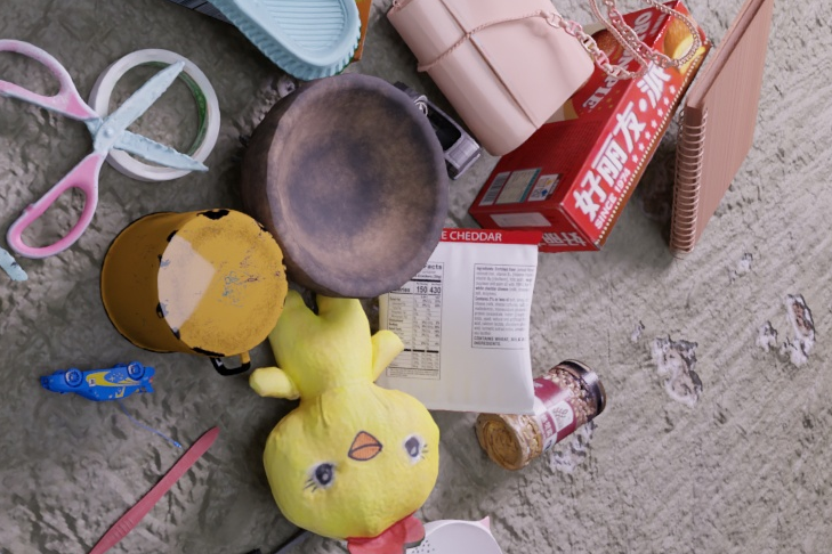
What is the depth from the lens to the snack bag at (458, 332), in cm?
82.0
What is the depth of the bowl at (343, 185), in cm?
76.7
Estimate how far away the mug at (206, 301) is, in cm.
71.0
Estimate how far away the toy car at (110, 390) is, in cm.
70.3
